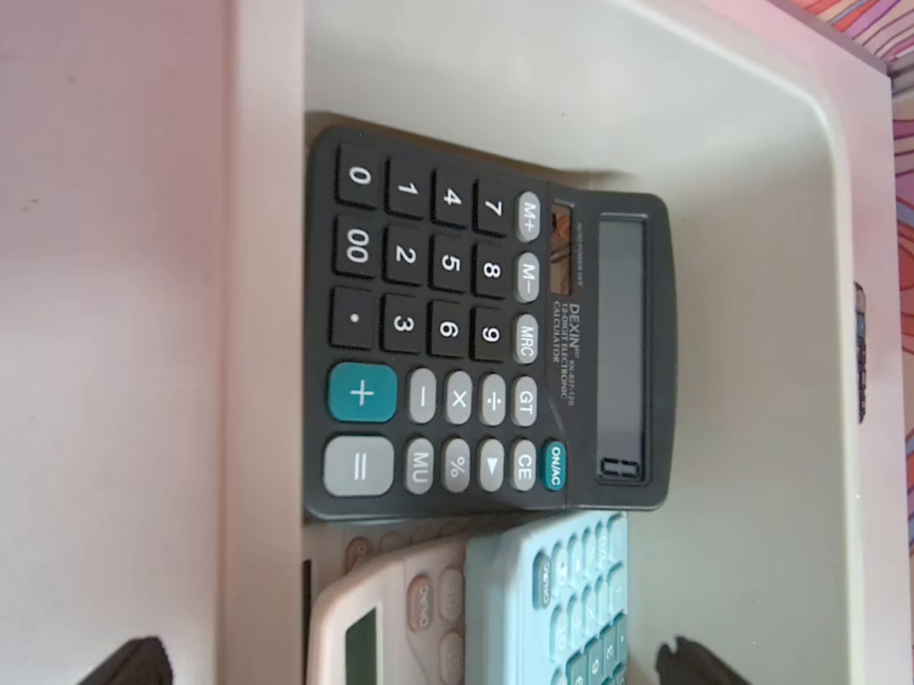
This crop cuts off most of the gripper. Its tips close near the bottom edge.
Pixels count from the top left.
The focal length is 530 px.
Query: End effector frame, image vertical: up or down toward the black calculator @ column 492, row 324?
Result: Up, toward the black calculator @ column 492, row 324.
Query: Find the left/right offset of the light blue calculator @ column 549, row 573 relative to the tips of the gripper. In centimeters, please.
Result: Should be 4.9 centimeters right.
Query: Along the viewing direction, how far away is the black calculator @ column 492, row 324? In centimeters, please.
Result: Roughly 18.5 centimeters from the viewpoint.
Query: How big is the sideways gap from the hand to the black calculator @ column 492, row 324, and which way? In centimeters, please.
Result: My estimate is 2.9 centimeters right.
Query: Depth to the light blue calculator @ column 549, row 573, please. In centimeters, please.
Result: 18.4 centimeters.
